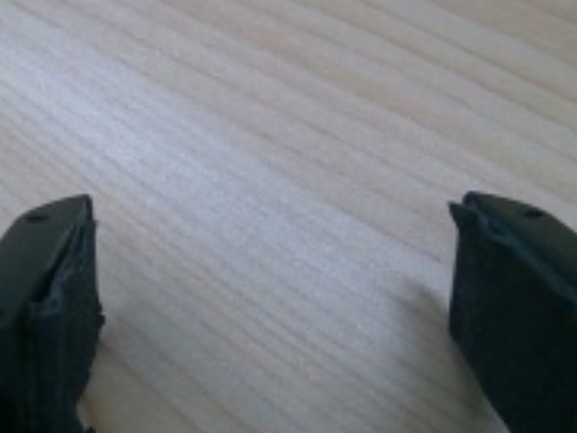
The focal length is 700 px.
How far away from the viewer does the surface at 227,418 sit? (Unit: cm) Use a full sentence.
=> The z-distance from the camera to the surface at 227,418 is 10.3 centimeters.
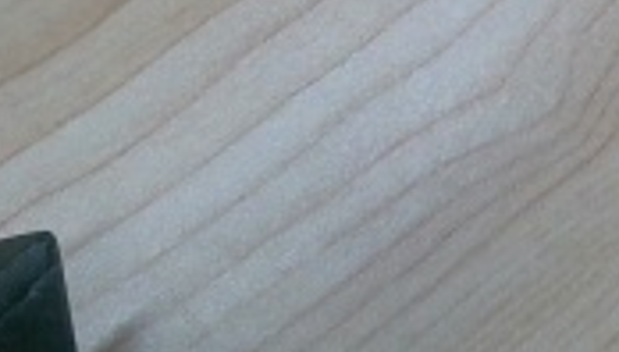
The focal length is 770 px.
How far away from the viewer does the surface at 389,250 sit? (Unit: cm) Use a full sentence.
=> The z-distance from the camera to the surface at 389,250 is 10.6 centimeters.
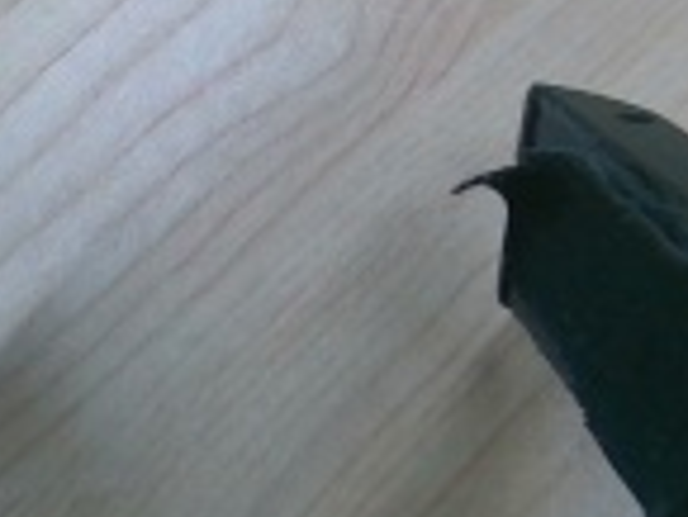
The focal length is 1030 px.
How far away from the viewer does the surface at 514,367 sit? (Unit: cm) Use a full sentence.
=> The z-distance from the camera to the surface at 514,367 is 11.9 centimeters.
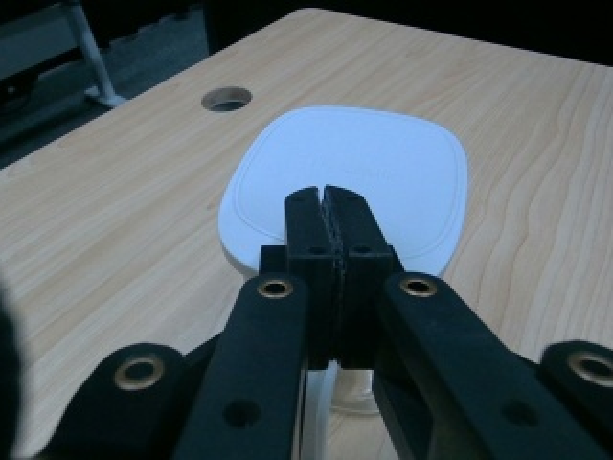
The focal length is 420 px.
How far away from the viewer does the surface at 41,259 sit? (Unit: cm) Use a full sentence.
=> The z-distance from the camera to the surface at 41,259 is 27.1 centimeters.
